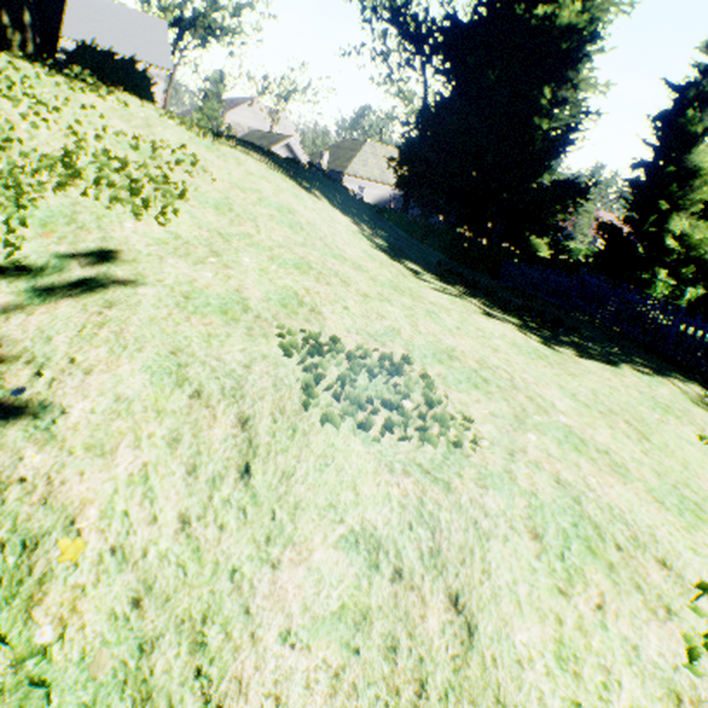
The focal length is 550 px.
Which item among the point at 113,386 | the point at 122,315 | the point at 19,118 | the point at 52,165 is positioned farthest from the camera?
the point at 19,118

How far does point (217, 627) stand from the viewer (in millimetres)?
2491

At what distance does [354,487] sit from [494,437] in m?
1.38

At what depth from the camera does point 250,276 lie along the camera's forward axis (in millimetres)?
5244

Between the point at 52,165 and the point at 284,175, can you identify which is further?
the point at 284,175

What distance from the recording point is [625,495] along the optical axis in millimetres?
3970

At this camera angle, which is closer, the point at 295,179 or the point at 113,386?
the point at 113,386

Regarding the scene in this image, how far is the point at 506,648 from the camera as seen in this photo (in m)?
2.67

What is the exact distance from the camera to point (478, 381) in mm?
4920

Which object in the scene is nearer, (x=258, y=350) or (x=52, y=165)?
(x=258, y=350)

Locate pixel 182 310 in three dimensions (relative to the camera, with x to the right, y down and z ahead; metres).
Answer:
(-1.27, -0.34, 4.08)

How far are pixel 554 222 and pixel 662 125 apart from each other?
8.71m

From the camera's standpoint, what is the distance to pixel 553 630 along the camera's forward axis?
2799 millimetres

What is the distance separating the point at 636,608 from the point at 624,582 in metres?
0.15

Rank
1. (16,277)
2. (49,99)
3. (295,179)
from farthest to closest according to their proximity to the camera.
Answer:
1. (295,179)
2. (49,99)
3. (16,277)

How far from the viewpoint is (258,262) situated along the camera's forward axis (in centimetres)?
578

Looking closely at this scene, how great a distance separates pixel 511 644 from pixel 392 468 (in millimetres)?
973

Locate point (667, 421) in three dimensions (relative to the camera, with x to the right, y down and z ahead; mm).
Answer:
(3286, 674, 5975)

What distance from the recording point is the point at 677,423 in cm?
603

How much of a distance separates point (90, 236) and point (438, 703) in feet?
14.3

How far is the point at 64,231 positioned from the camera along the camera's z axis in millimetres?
4785

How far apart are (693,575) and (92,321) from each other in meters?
3.99

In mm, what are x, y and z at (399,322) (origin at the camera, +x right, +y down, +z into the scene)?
(460, -345, 5696)
